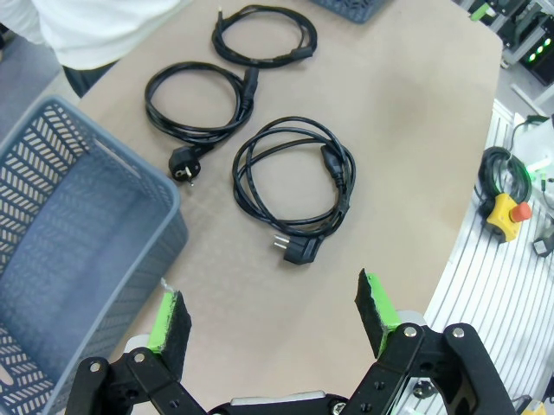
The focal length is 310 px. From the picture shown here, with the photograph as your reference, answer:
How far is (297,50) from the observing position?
433 millimetres

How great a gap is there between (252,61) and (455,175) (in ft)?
1.189

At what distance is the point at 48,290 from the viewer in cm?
32.3

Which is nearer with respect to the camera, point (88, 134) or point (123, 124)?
point (88, 134)

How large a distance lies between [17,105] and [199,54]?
1174mm

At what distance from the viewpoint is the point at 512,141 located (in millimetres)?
652

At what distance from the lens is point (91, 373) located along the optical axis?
0.081 meters

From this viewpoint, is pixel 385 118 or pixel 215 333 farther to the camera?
pixel 385 118

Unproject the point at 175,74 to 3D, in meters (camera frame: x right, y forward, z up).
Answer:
(-0.158, 0.432, 0.211)

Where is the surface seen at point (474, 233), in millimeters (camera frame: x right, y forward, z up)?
(417, 578, -44)

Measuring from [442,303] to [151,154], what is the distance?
0.565 metres

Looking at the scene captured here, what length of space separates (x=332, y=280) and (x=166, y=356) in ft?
0.976

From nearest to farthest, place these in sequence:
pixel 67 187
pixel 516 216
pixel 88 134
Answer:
pixel 88 134, pixel 67 187, pixel 516 216

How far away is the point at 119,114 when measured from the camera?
1.330 feet

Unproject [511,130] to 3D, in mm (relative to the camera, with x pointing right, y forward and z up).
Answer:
(646, 682, 229)

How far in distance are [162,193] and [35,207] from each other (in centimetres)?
21.9

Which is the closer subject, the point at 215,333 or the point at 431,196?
the point at 215,333

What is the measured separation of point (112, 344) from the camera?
297mm

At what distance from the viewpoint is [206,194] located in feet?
1.273

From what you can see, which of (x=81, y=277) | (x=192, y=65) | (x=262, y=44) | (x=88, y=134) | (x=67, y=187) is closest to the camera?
(x=88, y=134)

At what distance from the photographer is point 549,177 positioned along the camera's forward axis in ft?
1.925

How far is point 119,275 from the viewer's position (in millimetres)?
344

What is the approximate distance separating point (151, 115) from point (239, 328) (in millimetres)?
302
